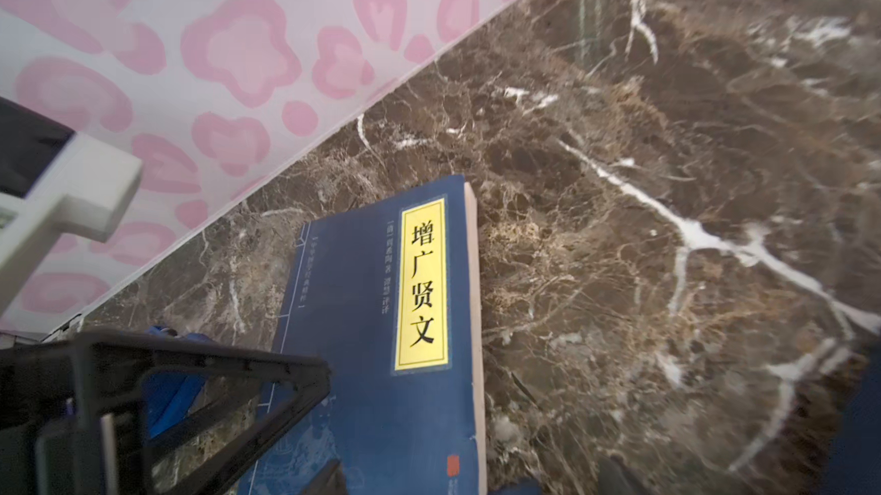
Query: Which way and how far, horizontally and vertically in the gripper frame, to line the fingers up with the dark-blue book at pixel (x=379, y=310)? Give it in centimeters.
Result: left by 4.8 cm and down by 2.4 cm
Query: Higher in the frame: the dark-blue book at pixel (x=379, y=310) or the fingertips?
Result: the dark-blue book at pixel (x=379, y=310)
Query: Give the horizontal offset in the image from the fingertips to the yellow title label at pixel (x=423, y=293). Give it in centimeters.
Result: left by 2.3 cm
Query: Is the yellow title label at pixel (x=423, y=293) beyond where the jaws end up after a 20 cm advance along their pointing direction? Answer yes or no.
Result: no
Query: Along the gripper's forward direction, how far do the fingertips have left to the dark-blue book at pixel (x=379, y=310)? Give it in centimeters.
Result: 9.7 cm
